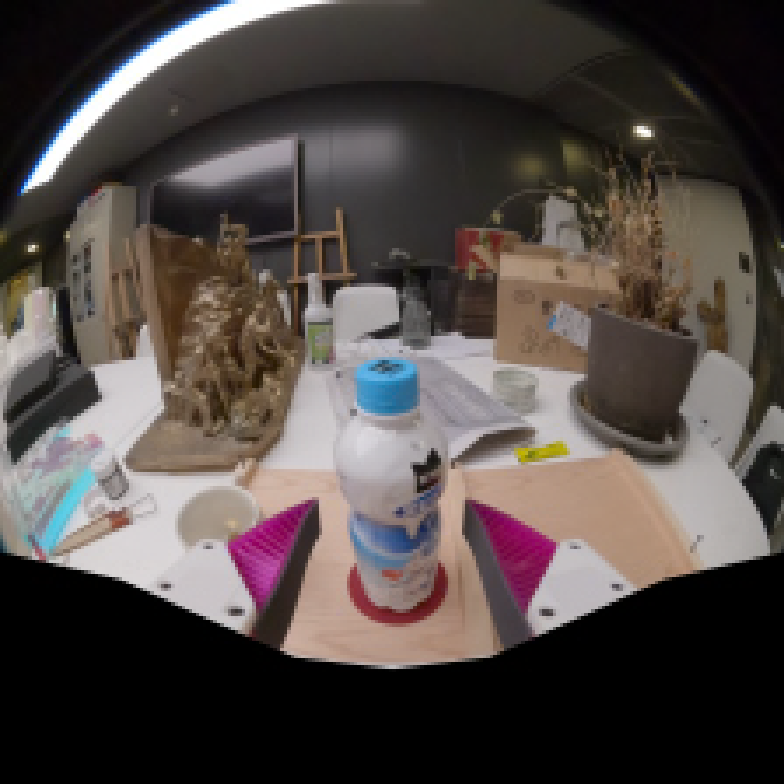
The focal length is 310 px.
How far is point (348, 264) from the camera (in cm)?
219.0
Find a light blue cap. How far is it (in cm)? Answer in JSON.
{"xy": [386, 386], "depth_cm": 13.3}
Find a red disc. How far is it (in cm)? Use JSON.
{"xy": [425, 607], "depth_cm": 21.4}
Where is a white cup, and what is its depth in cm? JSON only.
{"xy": [225, 512], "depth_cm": 26.0}
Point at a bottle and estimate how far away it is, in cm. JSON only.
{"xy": [390, 460], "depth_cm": 13.7}
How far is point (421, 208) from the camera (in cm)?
203.1
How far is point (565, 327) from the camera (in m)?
0.652
